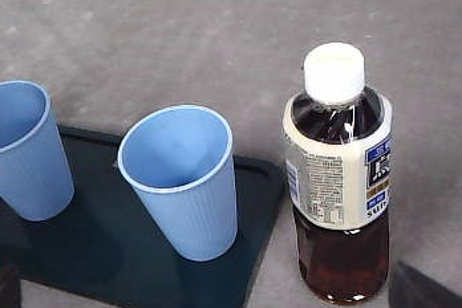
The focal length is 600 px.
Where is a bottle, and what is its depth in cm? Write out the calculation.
Pixel: (336, 122)
Edge pixels: (287, 172), (388, 174)
Apparent size = √((388 - 287)² + (174 - 172)²) = 101 px
Physical size ≈ 5.6 cm
Distance from the camera = focal length × physical size / apparent size = 600 × 5.6 / 101 = 33.3 cm
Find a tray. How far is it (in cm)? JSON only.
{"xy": [104, 251], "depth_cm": 49.3}
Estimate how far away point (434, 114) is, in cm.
53.7
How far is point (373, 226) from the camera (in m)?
0.367
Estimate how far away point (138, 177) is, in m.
0.437
